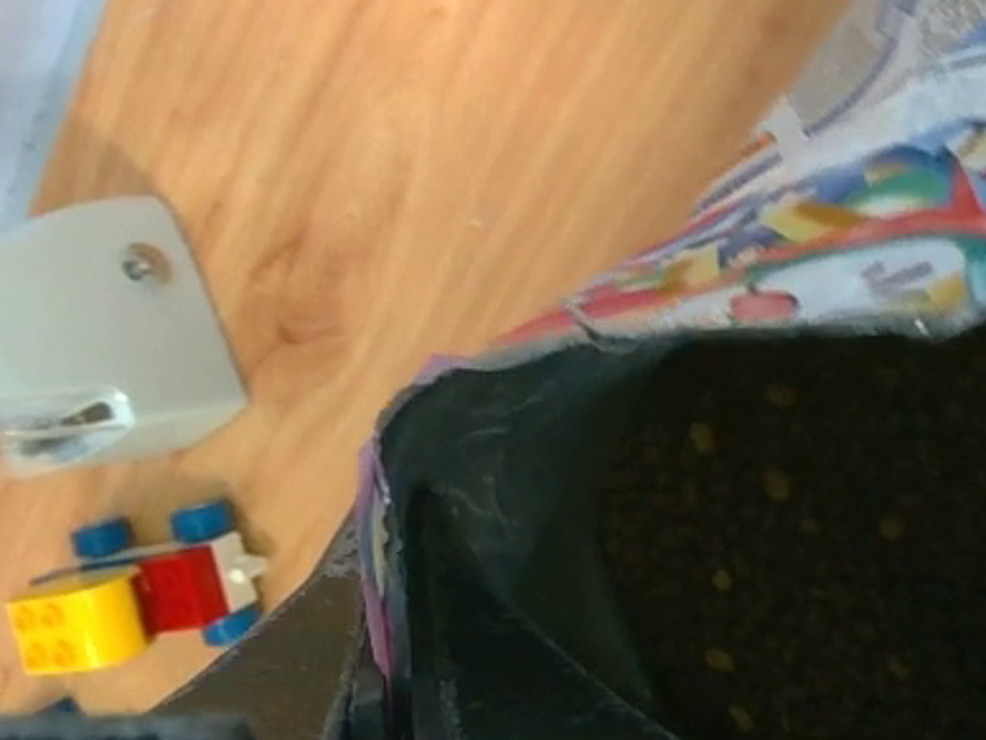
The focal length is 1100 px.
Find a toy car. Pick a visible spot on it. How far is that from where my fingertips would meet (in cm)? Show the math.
Where the fingertips would meet: at (400, 506), depth ≈ 14.9 cm
Toy car: at (95, 609), depth ≈ 43.8 cm
Ahead = object depth - fingertip depth = 43.8 - 14.9 = 28.9 cm
Right of the fingertips ≈ -12.5 cm
Down from the fingertips ≈ 7.5 cm
Straight-line distance = √(ahead² + right² + down²) = √(28.9² + (-12.5)² + 7.5²) = 32.4 cm
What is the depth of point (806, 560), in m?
0.377
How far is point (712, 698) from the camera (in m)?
0.391
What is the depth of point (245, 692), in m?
0.081
